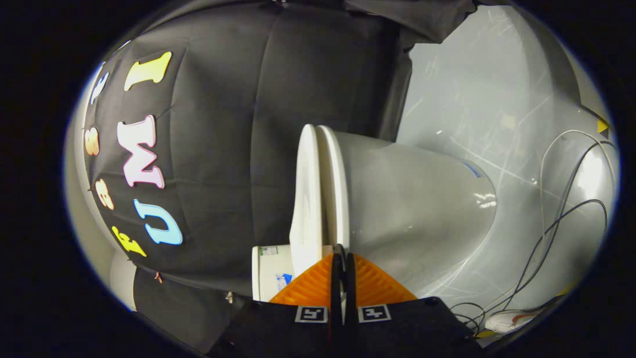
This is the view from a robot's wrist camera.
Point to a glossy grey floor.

(478,112)

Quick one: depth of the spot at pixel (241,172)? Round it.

Approximately 71 cm

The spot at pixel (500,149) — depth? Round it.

Approximately 26 cm

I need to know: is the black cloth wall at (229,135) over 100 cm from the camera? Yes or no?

No

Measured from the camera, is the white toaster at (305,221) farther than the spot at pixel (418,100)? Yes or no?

No white toaster in view, so I can't say.

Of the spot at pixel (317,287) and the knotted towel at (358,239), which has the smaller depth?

The camera can't see the knotted towel from here.

